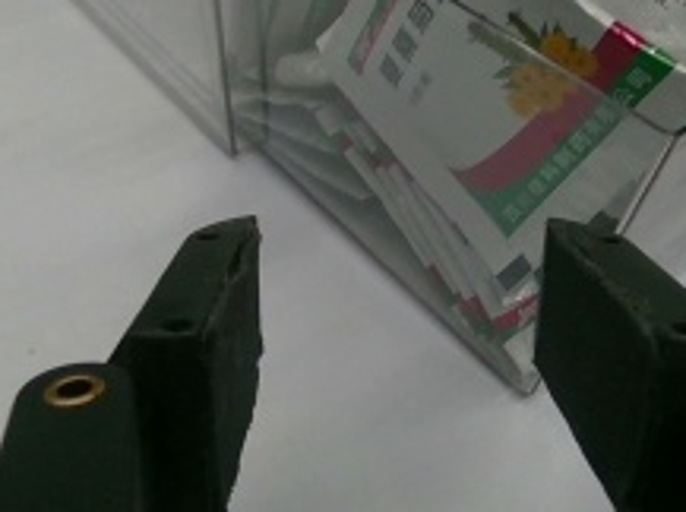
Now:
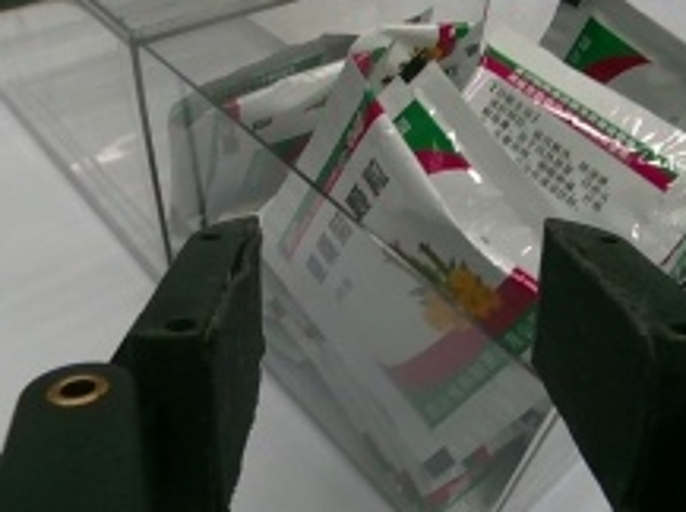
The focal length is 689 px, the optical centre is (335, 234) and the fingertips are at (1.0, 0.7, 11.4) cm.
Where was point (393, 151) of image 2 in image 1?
out of view
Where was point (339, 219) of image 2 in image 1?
[420, 5]
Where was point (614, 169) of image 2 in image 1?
out of view
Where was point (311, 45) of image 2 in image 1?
out of view
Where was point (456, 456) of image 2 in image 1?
[534, 262]
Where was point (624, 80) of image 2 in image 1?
out of view
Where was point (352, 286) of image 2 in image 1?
[430, 81]
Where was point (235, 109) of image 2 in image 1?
out of view
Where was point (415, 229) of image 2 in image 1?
out of view
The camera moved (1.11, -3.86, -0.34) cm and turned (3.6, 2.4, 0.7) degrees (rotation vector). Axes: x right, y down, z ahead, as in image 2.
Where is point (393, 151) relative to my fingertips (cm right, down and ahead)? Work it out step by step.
Match in image 1: out of view, so can't triangulate
Estimated depth ~ 14.6 cm
Right of the camera = (x - centre x) * depth / focal length = (393 - 335) * 14.6 / 689 = 1.2 cm
Down from the camera = (y - centre y) * depth / focal length = (151 - 234) * 14.6 / 689 = -1.8 cm
From the fingertips = (right, down, depth) - fingertips = (1.2, -1.8, 14.6) - (1.0, 0.7, 11.4) = (0.2, -2.5, 3.2) cm
Would the fingertips close on that exact spot? no
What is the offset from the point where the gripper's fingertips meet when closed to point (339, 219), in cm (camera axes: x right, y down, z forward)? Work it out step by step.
Match in image 1: (420, 5)
Lens distortion: small
With the camera's turn undone = (420, 5) rotated by (-3.6, -2.4, -0.7) degrees = (387, 52)
Disparity in y = 52 - 219 = -167 px
Pixels from centre = 52 - 234 = -182 px
Depth = (focal length * move down - pixels from centre * move ahead) / disparity = (689 * (-3.86) - (-182) * (-0.34)) / (-167) = (-2659.54 - 61.88) / (-167) = -2721.42 / (-167) = 16.3 cm
Right of the camera = (x - centre x) * depth / focal length = (339 - 335) * 16.3 / 689 = 0.1 cm
Down from the camera = (y - centre y) * depth / focal length = (219 - 234) * 16.3 / 689 = -0.4 cm
From the fingertips = (right, down, depth) - fingertips = (0.1, -0.4, 16.3) - (1.0, 0.7, 11.4) = (-0.9, -1.1, 4.9) cm
Would the fingertips close on that exact spot? no
